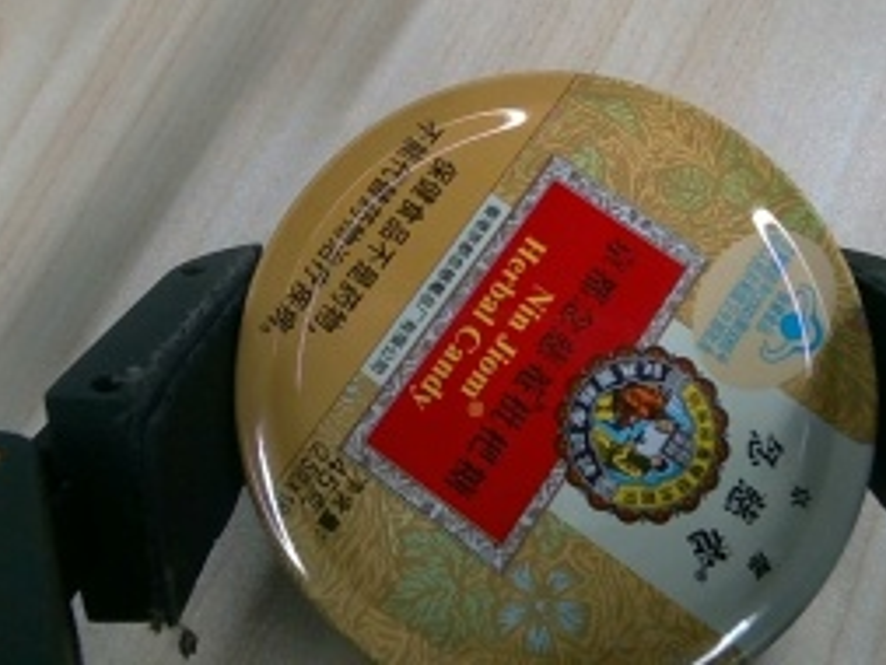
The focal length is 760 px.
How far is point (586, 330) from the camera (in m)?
0.075
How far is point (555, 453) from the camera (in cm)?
7.2
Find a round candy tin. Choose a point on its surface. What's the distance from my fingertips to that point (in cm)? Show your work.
Where the fingertips would meet: pixel (537, 295), depth ≈ 11.4 cm
Round candy tin: pixel (558, 376), depth ≈ 7.4 cm
Forward = object depth − fingertip depth = 7.4 − 11.4 = -4.0 cm
Right of the fingertips ≈ -0.1 cm
Down from the fingertips ≈ 0.5 cm
Total distance = √(forward² + right² + down²) = √((-4.0)² + (-0.1)² + 0.5²) = 4.0 cm
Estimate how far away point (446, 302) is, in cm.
7.5
